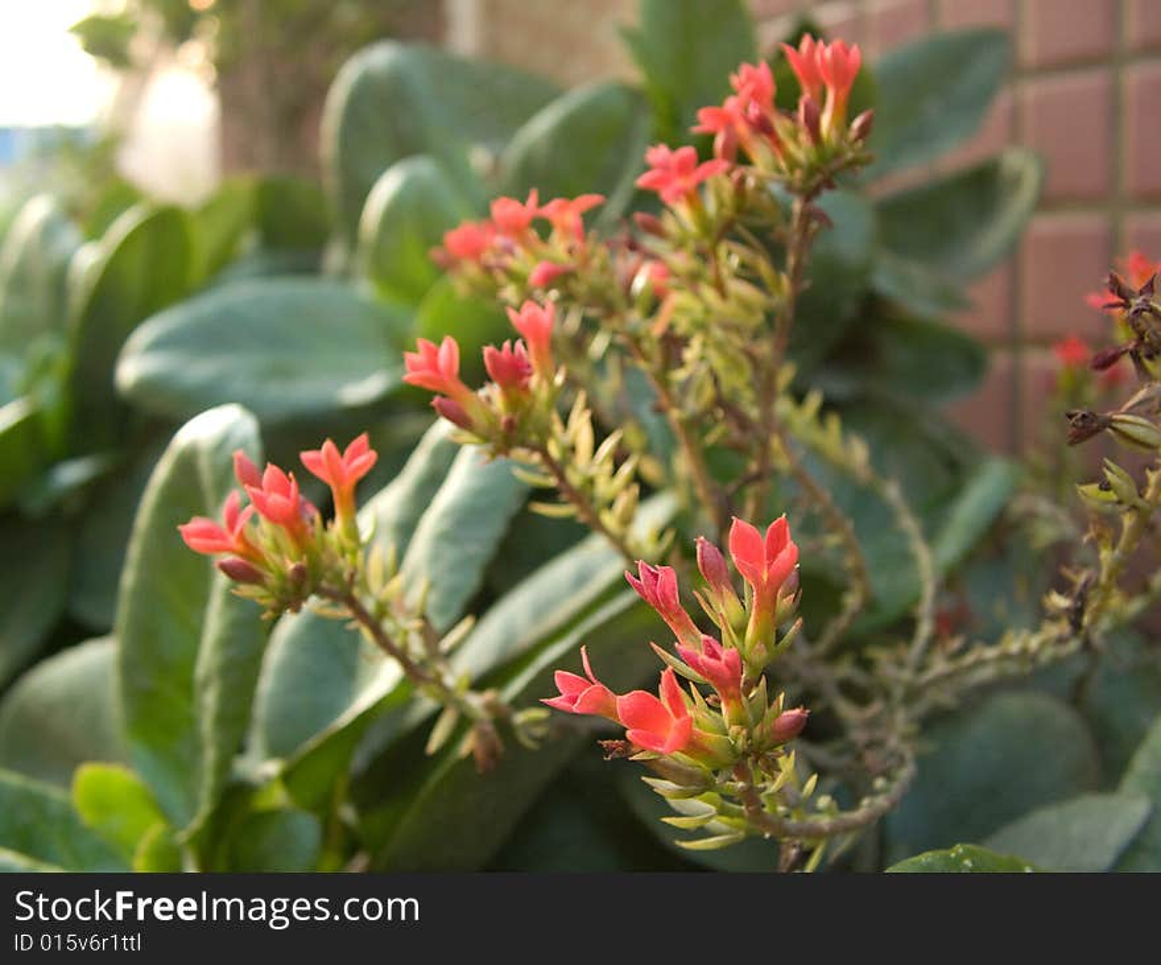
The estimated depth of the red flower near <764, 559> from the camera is 10.7 inches.
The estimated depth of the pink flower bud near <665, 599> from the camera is 10.8 inches.
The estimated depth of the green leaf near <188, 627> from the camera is 17.1 inches.
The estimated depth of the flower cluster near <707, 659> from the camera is 10.6 inches.
